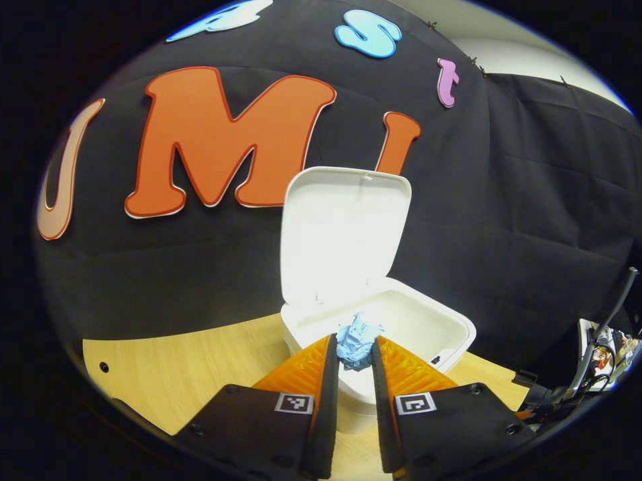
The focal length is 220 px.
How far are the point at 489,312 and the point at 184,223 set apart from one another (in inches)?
44.20

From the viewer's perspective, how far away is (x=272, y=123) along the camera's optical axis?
0.33 meters

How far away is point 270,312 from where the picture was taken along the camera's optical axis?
54.4 cm

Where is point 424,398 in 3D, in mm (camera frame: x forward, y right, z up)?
(51, 35, -67)

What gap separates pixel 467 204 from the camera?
78.8 centimetres

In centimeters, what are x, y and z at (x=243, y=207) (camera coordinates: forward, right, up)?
(39.1, -15.2, 7.2)

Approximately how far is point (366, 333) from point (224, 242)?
0.35 meters

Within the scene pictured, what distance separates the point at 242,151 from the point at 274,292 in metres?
0.38

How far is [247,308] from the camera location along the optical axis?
1.618ft

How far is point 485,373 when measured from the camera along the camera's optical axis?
1.029 feet

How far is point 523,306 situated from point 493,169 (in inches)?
28.20

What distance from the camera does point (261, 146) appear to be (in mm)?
345

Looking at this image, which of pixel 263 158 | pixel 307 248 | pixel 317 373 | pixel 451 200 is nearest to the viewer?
pixel 317 373

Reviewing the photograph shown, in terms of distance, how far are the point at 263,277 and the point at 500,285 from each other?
0.92m

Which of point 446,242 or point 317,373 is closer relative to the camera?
point 317,373

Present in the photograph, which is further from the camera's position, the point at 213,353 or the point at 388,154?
the point at 388,154

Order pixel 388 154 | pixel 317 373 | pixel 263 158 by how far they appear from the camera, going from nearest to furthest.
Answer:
pixel 317 373
pixel 263 158
pixel 388 154

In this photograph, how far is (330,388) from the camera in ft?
0.24

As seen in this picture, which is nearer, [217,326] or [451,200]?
[217,326]

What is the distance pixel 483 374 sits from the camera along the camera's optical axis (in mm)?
312

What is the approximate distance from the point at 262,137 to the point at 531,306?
1112 mm

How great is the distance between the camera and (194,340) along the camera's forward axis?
40.3 centimetres

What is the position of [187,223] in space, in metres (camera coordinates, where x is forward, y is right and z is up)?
(0.339, -0.248, 0.036)
